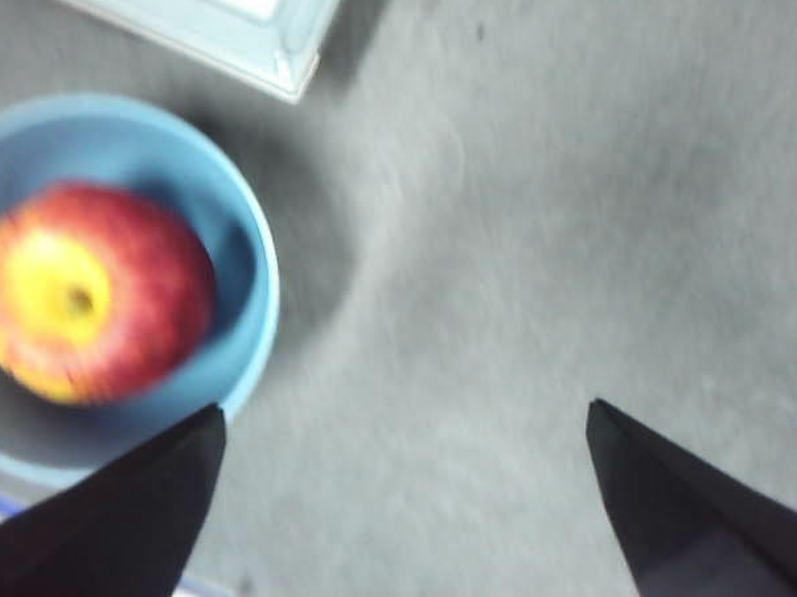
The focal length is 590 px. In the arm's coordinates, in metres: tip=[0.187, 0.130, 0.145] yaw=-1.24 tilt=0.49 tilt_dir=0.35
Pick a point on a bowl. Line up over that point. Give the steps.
Bowl: pixel (243, 241)
Going straight down, the gripper lands at: (408, 384)
Offset right in the picture ≈ -0.064 m
Offset up in the picture ≈ 0.055 m
Picture right, in the arm's axes = (cos(yaw), sin(yaw)) = (cos(-1.24), sin(-1.24)) = (0.325, -0.946)
Picture up, in the arm's axes = (-sin(yaw), cos(yaw)) = (0.946, 0.325)
Move = offset right · picture right + offset up · picture up = -0.064 · (0.325, -0.946) + 0.055 · (0.946, 0.325) = (0.031, 0.078) m
Target = tip + move = (0.187, 0.130) + (0.031, 0.078) = (0.218, 0.208) m
Length of the move = √(0.031² + 0.078²) = 0.084 m
Lined up before the move (within 0.02 m)? 0.084 ≥ 0.02, so no
